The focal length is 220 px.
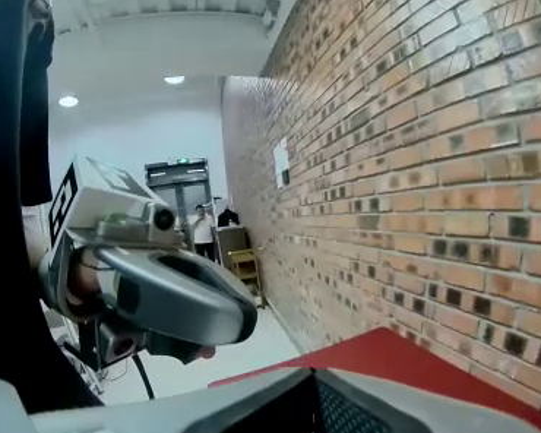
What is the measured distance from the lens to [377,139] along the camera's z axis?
0.646 m

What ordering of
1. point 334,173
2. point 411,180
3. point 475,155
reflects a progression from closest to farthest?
point 475,155 → point 411,180 → point 334,173

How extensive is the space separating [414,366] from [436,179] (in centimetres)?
49.3

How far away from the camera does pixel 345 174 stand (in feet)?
2.771

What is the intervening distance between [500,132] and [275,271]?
2.001 m

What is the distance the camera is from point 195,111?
487.8 centimetres

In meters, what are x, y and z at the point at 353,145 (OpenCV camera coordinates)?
(0.295, -0.271, 0.778)

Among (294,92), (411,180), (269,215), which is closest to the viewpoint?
(411,180)

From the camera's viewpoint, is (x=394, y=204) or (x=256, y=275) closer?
(x=394, y=204)

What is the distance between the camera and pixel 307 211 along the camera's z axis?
48.85 inches

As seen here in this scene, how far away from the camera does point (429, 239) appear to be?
1.564 feet

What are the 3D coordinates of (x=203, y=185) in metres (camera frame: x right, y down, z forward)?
(-1.529, -0.735, 5.180)

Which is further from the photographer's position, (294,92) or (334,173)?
(294,92)

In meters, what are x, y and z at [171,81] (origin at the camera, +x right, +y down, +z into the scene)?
(-2.285, -3.078, 4.731)

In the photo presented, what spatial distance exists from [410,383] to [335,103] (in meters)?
1.006

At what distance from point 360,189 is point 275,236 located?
4.112 feet

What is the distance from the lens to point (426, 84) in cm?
44.7

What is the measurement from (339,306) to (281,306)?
122.6 centimetres

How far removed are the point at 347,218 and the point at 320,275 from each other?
43.3 cm

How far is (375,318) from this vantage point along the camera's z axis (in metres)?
0.700

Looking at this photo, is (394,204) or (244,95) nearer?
(394,204)

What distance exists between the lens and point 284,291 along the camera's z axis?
1911 mm

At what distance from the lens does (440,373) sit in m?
0.351
